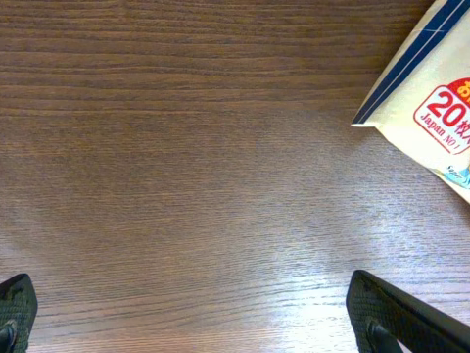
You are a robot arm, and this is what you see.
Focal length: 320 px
Along the gripper frame's vertical axis, how far is the snack bag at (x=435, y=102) from where the gripper points? Answer: Up 3.4 centimetres
How far does the arm still need to advance before the fingertips are even with the snack bag? Answer: 9.9 centimetres
Would lining up on the snack bag mean heading right? True or false? Answer: True
